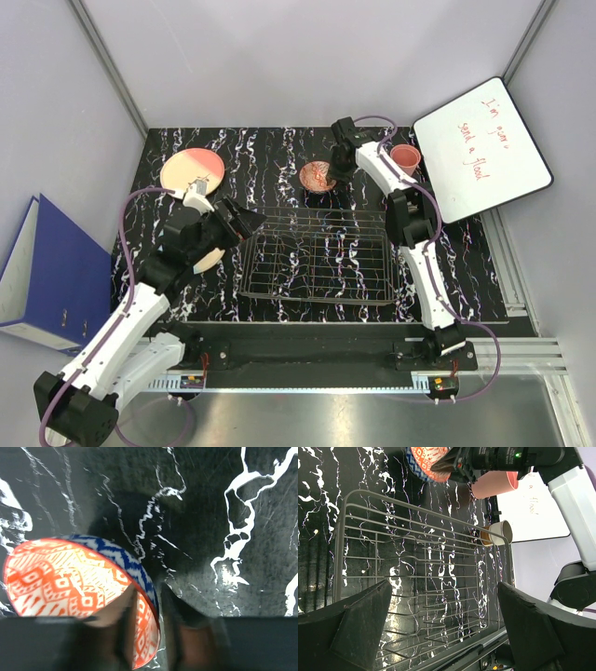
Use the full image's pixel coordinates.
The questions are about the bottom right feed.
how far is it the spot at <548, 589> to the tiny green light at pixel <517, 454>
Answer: 63 centimetres
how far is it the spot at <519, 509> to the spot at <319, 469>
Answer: 62 centimetres
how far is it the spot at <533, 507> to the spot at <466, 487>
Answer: 29 centimetres
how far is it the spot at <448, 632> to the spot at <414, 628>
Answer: 11 centimetres
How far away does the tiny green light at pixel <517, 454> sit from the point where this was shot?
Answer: 33 centimetres
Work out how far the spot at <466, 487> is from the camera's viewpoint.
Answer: 57 centimetres
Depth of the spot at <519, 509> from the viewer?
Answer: 68 centimetres
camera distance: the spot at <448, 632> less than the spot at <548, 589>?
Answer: yes
